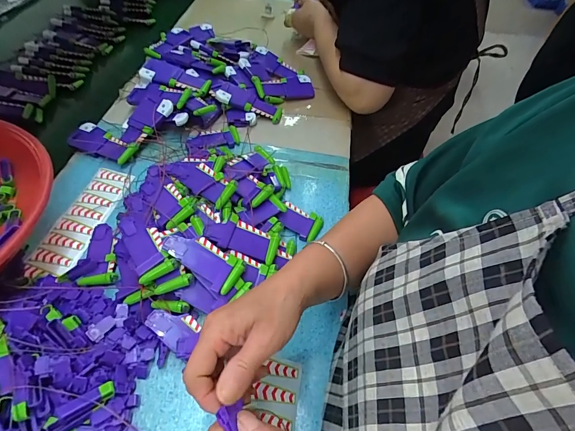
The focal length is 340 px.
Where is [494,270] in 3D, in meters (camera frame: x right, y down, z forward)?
(0.121, 0.032, 0.199)

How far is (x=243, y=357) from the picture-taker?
0.837 ft

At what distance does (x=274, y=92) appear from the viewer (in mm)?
660

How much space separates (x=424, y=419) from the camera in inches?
7.96

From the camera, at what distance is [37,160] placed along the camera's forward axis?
41.2 centimetres

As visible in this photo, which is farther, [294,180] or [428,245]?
[294,180]

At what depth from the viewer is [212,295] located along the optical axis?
0.377 m

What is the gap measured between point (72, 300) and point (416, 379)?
34.9 centimetres

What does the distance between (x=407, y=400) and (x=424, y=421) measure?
0.016 meters

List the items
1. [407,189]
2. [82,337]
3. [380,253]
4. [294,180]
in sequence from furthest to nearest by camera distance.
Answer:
1. [294,180]
2. [407,189]
3. [82,337]
4. [380,253]

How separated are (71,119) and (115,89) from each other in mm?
107

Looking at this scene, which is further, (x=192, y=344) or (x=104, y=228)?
(x=104, y=228)

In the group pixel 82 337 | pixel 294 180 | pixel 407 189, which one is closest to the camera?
pixel 82 337

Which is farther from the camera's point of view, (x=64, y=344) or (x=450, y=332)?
(x=64, y=344)

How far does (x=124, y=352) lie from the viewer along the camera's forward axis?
346mm

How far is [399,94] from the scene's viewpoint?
700 mm

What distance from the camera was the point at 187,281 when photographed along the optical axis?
37.9cm

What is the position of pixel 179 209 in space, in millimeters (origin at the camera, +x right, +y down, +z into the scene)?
(-131, -8, 411)

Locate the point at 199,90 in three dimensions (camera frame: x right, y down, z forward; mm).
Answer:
(-159, -226, 617)

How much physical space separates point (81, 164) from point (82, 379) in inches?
13.37

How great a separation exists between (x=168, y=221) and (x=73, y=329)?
143mm

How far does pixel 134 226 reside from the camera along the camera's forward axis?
0.402m

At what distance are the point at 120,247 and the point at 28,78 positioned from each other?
46.0 cm
